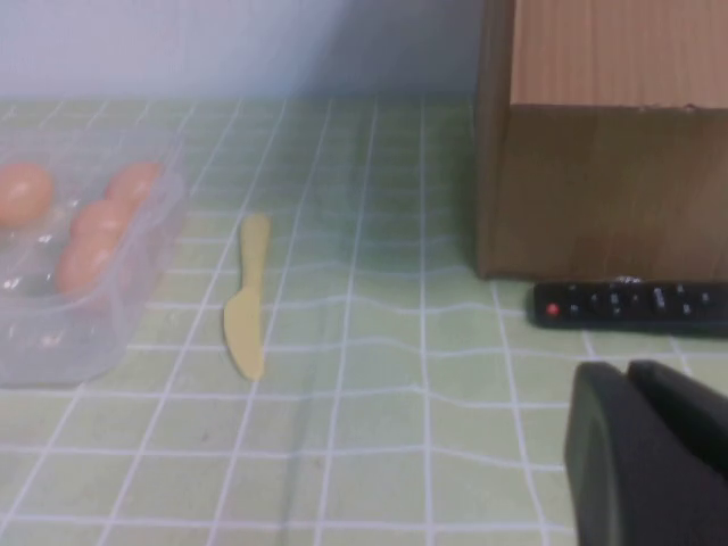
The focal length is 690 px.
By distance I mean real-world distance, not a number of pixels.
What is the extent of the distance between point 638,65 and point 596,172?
2.28 inches

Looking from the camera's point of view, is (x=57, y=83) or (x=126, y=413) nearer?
(x=126, y=413)

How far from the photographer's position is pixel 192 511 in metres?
0.309

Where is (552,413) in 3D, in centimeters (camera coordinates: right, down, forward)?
(9.9, 6.7, 34.7)

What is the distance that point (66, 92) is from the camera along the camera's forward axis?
73.5cm

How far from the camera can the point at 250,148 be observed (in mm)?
623

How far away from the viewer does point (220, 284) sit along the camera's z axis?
0.450 metres

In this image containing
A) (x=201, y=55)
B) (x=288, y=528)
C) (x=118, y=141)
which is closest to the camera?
(x=288, y=528)

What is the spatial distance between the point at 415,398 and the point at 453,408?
0.020 metres

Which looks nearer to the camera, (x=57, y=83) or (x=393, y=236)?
(x=393, y=236)

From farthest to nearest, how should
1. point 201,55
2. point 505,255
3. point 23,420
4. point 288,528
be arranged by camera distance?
point 201,55 > point 505,255 > point 23,420 > point 288,528

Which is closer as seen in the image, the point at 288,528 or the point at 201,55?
the point at 288,528

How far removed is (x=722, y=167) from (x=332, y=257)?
0.238 m

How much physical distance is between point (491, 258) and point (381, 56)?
332mm

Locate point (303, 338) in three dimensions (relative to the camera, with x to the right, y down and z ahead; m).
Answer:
(-0.030, 0.034, 0.403)

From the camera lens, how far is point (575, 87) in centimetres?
35.3

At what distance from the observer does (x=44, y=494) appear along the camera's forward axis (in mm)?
321

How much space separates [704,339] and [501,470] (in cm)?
15.5

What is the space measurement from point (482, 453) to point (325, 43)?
482 millimetres

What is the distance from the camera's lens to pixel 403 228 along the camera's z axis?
0.500 meters

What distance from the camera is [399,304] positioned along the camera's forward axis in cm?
42.6

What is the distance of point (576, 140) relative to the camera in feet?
1.204

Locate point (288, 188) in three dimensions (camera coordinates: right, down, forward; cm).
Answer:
(-5.4, -7.5, 55.8)
